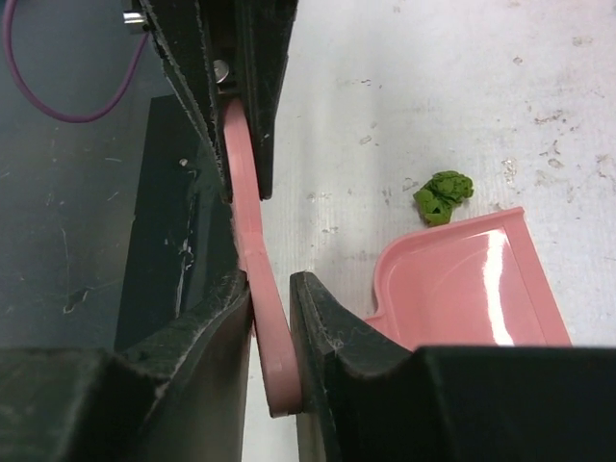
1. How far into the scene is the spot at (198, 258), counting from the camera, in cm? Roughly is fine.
41 centimetres or so.
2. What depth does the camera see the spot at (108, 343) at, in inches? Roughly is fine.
Close to 16 inches.
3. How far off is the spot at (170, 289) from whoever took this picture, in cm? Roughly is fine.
I'd say 40 centimetres.
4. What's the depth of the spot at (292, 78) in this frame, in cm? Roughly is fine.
Around 43 centimetres.
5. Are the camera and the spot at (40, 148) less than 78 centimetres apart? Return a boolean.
True
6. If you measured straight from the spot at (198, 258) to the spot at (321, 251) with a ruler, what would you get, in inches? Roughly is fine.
It's about 5 inches.
